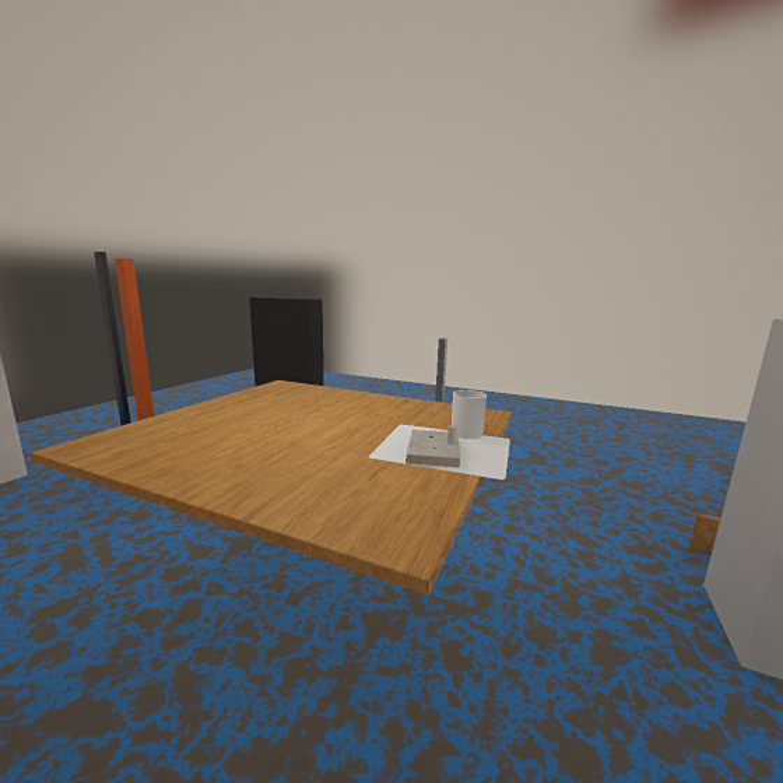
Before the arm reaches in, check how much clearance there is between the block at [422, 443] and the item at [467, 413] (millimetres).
~24 mm
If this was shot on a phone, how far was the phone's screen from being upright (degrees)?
~14°
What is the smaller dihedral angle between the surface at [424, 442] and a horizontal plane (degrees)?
~0°
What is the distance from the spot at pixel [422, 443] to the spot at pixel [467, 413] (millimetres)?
~190 mm
